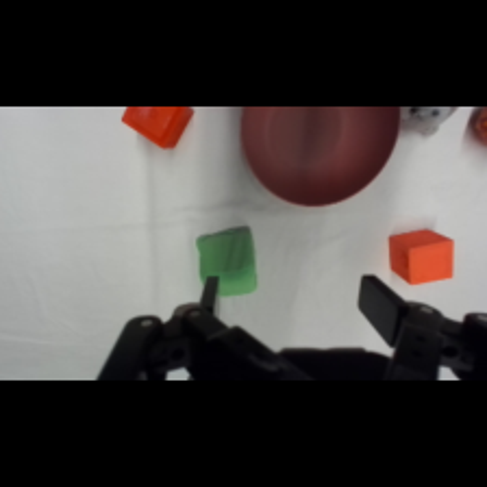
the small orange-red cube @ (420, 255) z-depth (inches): 14
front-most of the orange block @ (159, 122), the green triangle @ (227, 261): orange block
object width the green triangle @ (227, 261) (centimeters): 7
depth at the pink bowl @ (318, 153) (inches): 14
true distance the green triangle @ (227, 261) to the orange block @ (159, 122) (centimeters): 19
